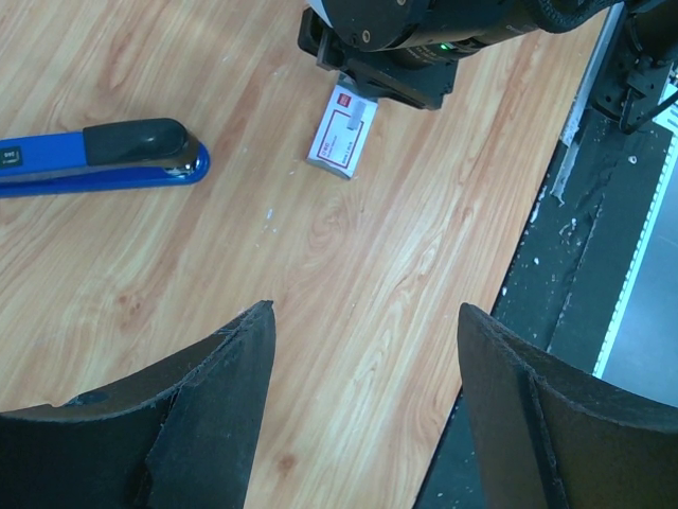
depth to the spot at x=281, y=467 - 36.2 centimeters
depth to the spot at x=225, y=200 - 36.6 centimeters
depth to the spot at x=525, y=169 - 41.9 centimeters
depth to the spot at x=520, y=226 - 41.5 centimeters
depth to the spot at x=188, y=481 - 7.8 centimeters
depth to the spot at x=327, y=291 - 37.7 centimeters
